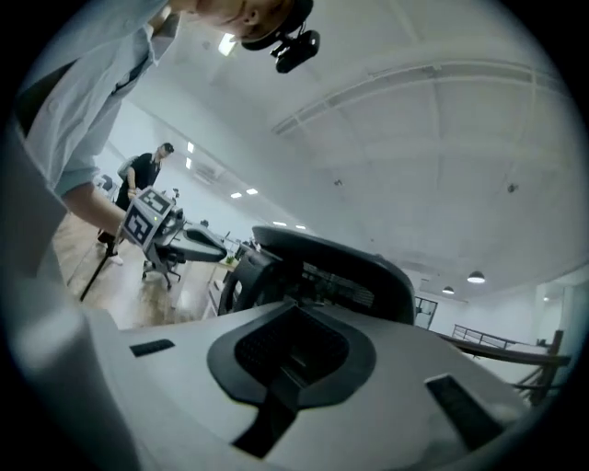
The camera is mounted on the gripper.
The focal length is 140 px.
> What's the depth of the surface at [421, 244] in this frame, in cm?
371.2
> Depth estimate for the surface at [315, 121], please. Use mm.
2054
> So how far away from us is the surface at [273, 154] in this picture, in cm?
254.5
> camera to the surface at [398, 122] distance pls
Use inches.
56.8
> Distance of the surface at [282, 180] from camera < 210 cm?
nope
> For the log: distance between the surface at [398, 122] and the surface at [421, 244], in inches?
160.6
